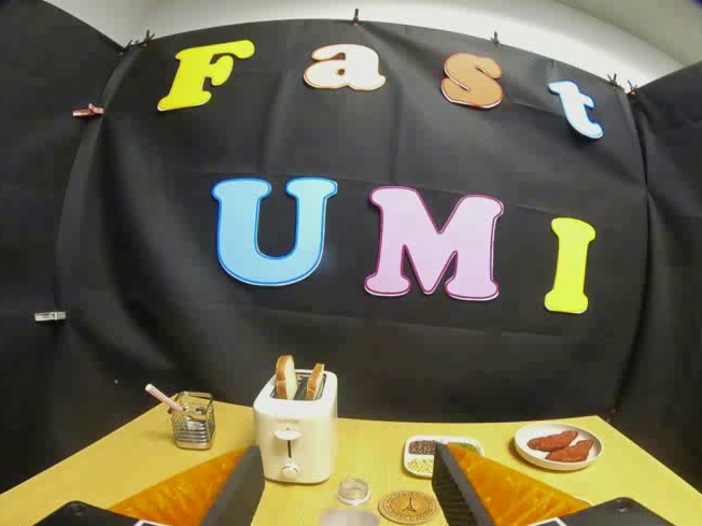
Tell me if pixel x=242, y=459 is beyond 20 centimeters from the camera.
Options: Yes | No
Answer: No
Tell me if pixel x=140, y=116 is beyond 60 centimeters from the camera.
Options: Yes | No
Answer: Yes
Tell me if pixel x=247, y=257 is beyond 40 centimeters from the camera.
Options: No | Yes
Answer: Yes
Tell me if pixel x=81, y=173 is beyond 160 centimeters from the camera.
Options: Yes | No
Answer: No
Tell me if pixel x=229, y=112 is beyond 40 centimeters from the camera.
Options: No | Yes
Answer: Yes
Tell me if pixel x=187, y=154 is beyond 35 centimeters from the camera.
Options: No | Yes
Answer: Yes
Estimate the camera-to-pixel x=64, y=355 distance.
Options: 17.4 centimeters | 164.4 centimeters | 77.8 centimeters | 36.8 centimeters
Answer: 77.8 centimeters
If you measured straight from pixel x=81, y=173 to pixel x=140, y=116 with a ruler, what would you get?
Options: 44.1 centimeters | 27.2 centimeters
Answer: 27.2 centimeters
